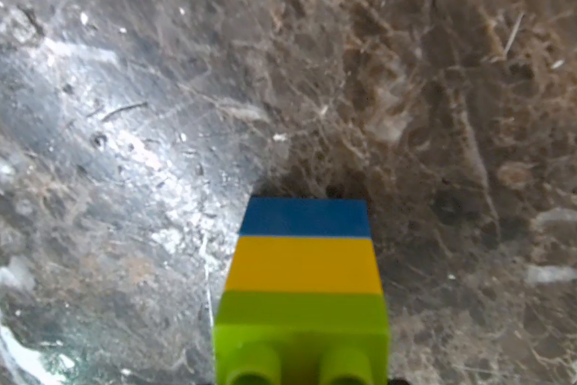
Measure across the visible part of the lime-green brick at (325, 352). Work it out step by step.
True span ≈ 3.2 cm
Edges: (214, 350), (387, 354)
Apparent span = √((387 - 214)² + (354 - 350)²) = 173 px
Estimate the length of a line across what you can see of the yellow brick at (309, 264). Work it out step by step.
True span ≈ 3.1 cm
Edges: (231, 263), (376, 266)
Apparent span = √((376 - 231)² + (266 - 263)²) = 145 px
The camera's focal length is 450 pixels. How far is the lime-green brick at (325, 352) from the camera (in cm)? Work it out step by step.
Distance from the camera = focal length · true span / apparent span = 450 · 3.2 / 173 = 8.3 cm
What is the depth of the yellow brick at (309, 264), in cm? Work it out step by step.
Distance from the camera = focal length · true span / apparent span = 450 · 3.1 / 145 = 9.6 cm
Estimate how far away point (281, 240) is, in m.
0.104
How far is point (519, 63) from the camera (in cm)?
11.0
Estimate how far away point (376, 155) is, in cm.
11.9
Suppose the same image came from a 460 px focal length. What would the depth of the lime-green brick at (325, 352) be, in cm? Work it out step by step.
Distance from the camera = focal length · true span / apparent span = 460 · 3.2 / 173 = 8.5 cm
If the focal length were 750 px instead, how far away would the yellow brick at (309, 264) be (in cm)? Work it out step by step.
Distance from the camera = focal length · true span / apparent span = 750 · 3.1 / 145 = 16.0 cm
